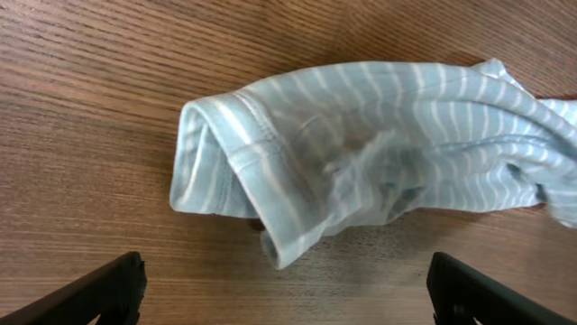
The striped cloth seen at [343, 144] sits 3.0 inches from the gripper's fingertips.
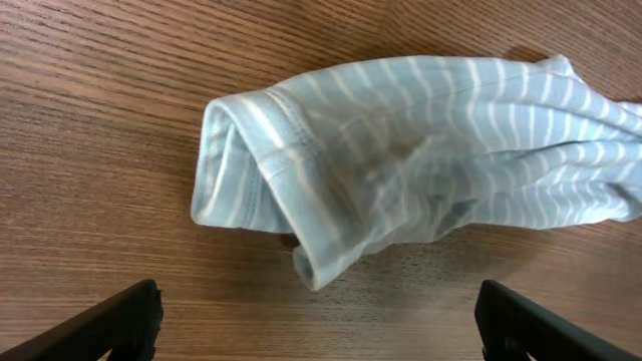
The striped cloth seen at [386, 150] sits 3.0 inches from the gripper's fingertips.
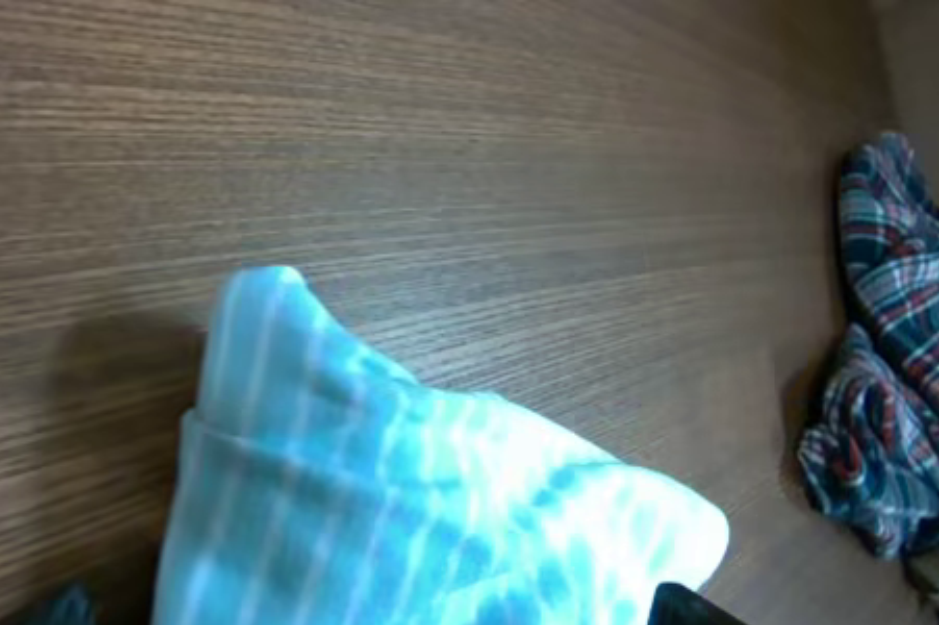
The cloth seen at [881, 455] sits 14.9 inches from the gripper's fingertips.
